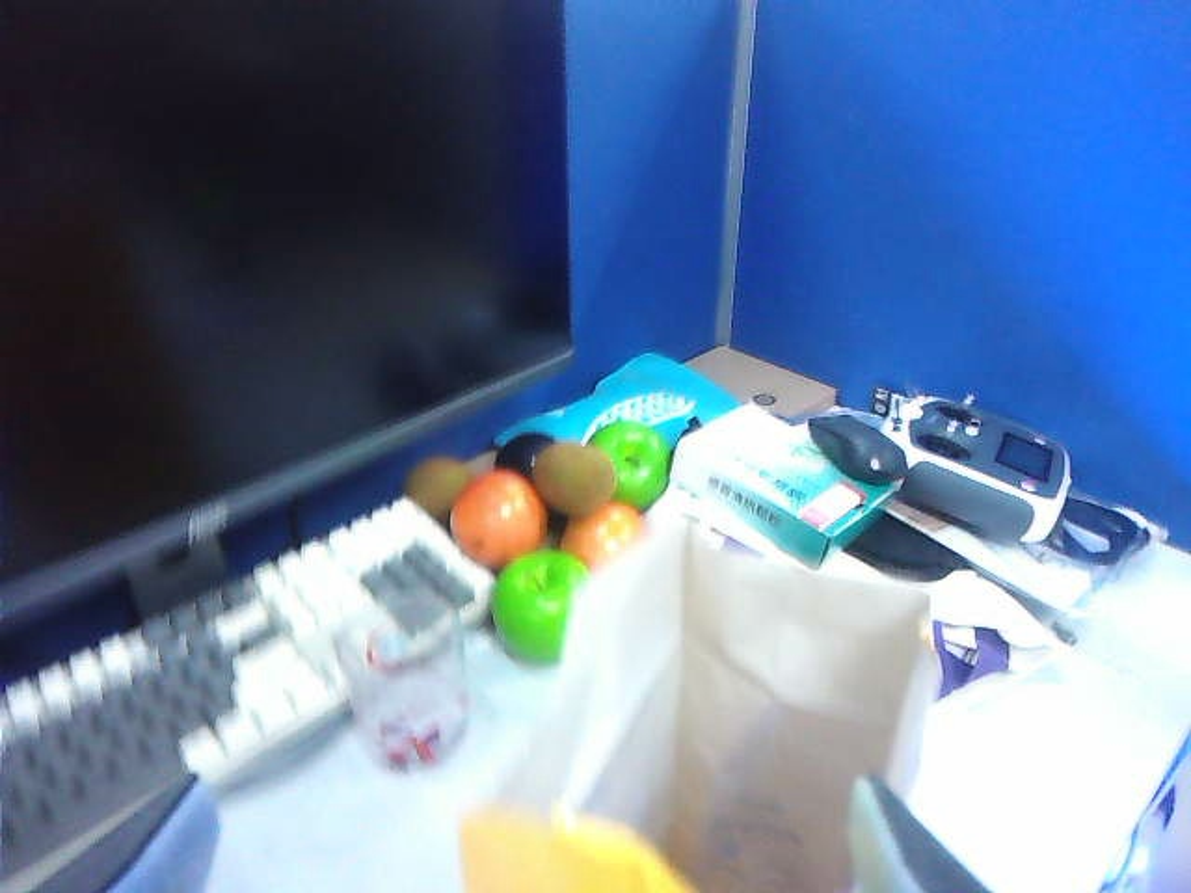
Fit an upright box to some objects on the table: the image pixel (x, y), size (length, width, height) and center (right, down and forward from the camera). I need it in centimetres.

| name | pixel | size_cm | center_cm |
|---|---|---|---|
| clear plastic cup | [408, 693] | [9.0, 7.8, 8.9] | [-12.8, 15.8, 57.8] |

